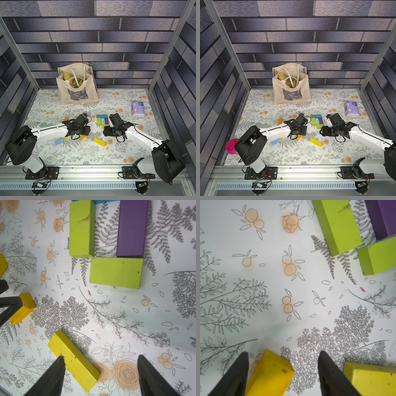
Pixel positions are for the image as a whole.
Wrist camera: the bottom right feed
[request] For the short yellow block at [271, 373], what's the left/right correction for the gripper?
[reply] Left: 0.3 in.
[request] Compute the depth of the short yellow block at [271, 373] in camera coordinates.
[reply] About 4.4 in.
